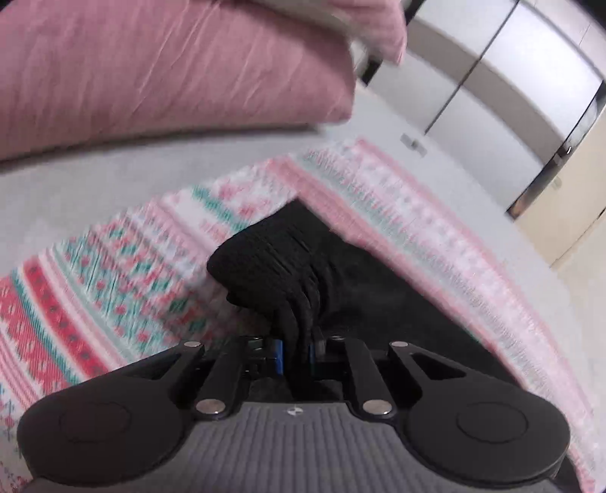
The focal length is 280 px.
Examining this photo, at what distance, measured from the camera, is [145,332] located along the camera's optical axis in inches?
5.49

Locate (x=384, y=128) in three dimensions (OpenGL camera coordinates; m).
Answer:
(0.257, 0.394, -0.755)

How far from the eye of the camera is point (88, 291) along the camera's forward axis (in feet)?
0.44

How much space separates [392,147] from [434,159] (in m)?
0.33

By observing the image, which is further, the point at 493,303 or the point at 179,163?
the point at 493,303

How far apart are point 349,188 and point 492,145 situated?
182.9cm

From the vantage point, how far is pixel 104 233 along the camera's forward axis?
0.16 metres

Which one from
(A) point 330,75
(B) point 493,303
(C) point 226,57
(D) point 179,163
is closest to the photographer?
(C) point 226,57

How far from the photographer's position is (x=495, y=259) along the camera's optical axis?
0.53m

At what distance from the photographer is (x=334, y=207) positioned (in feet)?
1.05

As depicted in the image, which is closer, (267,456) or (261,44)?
(267,456)

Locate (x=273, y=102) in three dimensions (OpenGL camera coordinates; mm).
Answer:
(-29, 173, -274)

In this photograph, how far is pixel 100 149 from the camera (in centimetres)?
20.6

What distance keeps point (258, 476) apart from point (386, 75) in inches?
88.85

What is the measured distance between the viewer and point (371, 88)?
1.79m

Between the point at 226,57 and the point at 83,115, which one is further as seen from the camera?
the point at 226,57

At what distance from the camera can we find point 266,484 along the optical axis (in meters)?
0.04

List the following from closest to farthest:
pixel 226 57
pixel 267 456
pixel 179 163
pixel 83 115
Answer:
1. pixel 267 456
2. pixel 83 115
3. pixel 226 57
4. pixel 179 163

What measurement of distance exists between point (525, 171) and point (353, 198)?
6.309 ft

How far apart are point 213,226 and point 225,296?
0.07 meters

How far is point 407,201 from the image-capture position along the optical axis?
449 mm

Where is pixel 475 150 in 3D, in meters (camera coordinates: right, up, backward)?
(1.238, 0.759, -1.573)

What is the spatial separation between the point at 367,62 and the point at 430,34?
0.56 metres
